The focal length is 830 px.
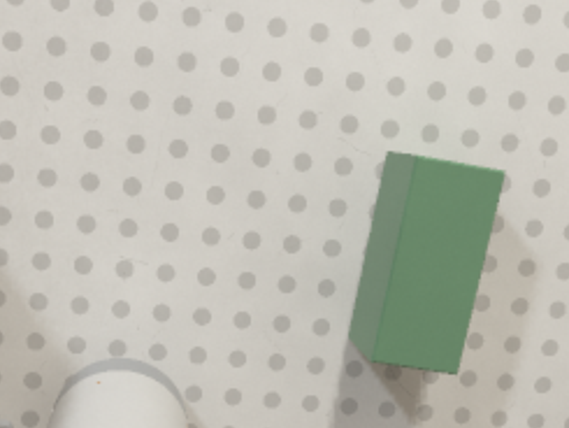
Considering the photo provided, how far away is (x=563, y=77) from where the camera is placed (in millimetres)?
290

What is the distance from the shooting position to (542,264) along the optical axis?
29.7 cm

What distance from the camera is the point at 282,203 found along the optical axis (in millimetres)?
279

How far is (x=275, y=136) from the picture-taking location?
27.7cm

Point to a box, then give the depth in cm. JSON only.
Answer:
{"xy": [423, 261], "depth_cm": 25.6}

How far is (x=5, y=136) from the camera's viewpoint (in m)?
0.26

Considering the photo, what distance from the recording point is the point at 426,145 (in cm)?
28.5

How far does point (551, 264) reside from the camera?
0.975ft

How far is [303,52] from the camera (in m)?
0.28
